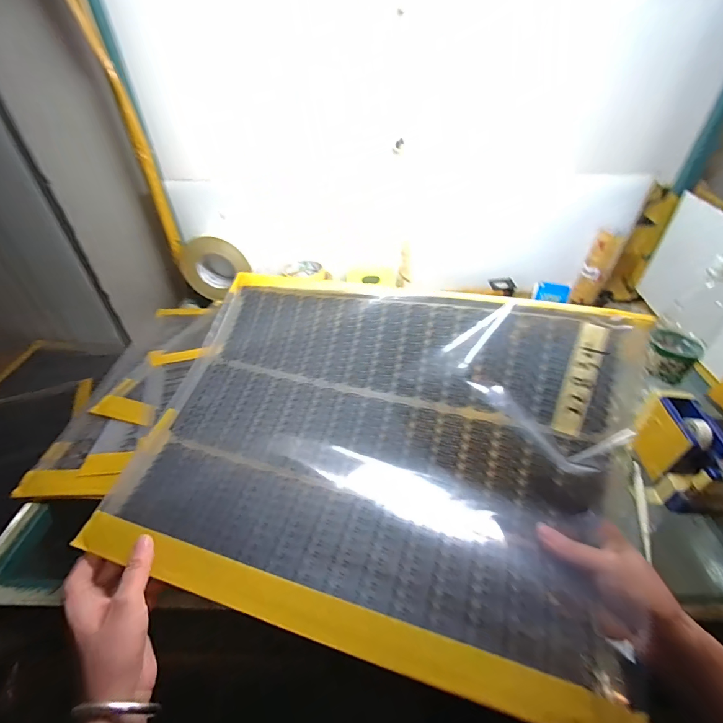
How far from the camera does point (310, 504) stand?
1.157 feet

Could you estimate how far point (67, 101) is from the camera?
704 mm

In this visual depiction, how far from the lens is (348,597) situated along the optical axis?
11.38 inches

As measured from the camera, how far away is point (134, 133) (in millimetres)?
658

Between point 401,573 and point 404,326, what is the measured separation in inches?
9.65

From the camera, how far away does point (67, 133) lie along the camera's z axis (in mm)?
735

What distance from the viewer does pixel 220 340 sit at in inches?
19.00

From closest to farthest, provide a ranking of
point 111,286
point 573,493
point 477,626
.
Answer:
point 477,626 → point 573,493 → point 111,286

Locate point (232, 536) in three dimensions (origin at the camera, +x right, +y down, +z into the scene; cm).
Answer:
(-12.2, 16.7, 33.6)

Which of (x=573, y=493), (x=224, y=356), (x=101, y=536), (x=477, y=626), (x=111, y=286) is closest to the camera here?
(x=477, y=626)

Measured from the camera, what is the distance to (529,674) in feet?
0.795

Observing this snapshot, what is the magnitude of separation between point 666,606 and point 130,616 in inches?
16.07

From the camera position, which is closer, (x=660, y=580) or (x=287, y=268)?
(x=660, y=580)

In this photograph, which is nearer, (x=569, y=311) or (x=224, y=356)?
(x=569, y=311)

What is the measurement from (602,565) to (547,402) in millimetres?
136

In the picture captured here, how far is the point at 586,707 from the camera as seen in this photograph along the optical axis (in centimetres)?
22.6

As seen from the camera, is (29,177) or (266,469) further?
(29,177)

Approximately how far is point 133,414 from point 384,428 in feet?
1.290

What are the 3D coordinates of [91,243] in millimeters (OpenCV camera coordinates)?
(-617, -266, 859)

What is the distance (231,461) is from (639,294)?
88.3 centimetres

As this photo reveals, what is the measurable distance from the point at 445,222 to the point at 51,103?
2.697ft

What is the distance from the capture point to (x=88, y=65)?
66.2 cm

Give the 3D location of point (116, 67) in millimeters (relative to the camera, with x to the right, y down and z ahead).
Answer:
(-387, -462, 614)
